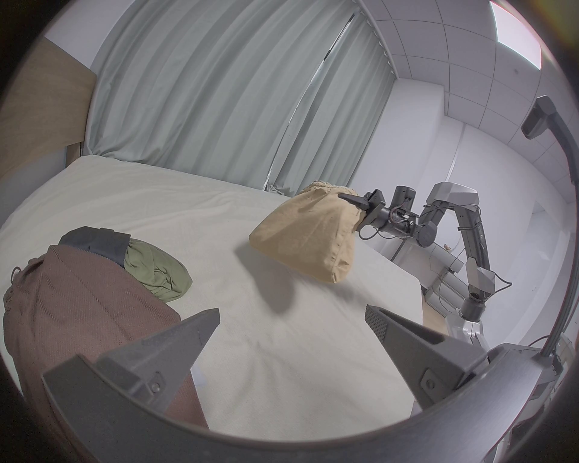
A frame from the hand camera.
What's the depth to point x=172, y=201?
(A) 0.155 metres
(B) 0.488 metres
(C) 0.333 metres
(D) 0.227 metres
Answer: (B) 0.488 metres
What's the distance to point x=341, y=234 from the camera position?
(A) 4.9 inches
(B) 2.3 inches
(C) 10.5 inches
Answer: (C) 10.5 inches
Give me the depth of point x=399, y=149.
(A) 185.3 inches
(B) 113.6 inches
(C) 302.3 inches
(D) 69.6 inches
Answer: (D) 69.6 inches
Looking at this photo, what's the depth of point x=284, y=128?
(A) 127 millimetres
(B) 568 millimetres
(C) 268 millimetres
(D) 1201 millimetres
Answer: (D) 1201 millimetres
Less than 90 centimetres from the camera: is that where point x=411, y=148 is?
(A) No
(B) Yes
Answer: (A) No
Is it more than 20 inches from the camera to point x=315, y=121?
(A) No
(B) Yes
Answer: (B) Yes
